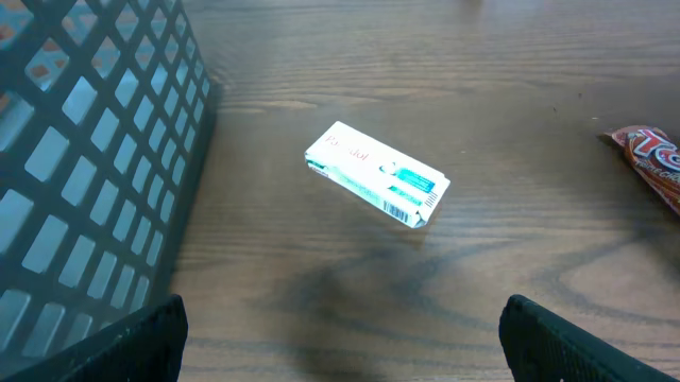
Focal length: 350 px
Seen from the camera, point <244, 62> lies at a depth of 45 cm.
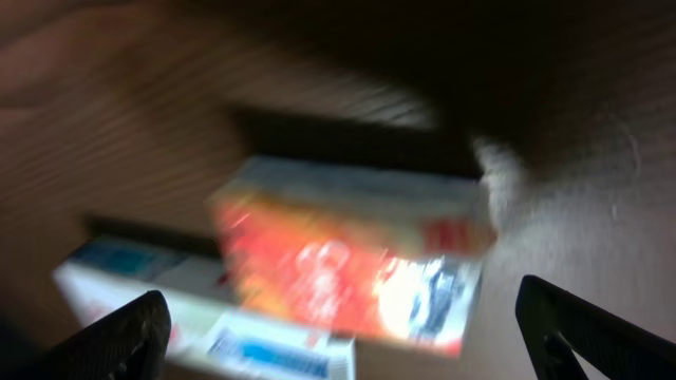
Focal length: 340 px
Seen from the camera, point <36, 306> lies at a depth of 22 cm.
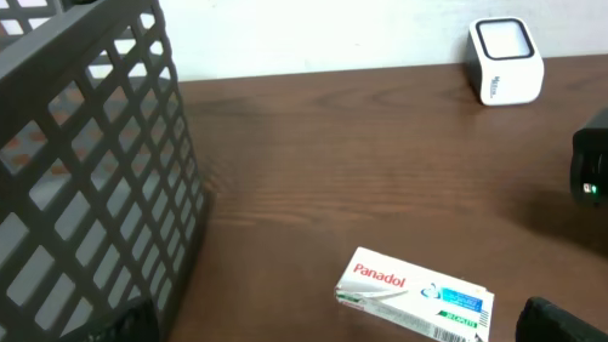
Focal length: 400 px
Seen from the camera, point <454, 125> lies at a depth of 54 cm.
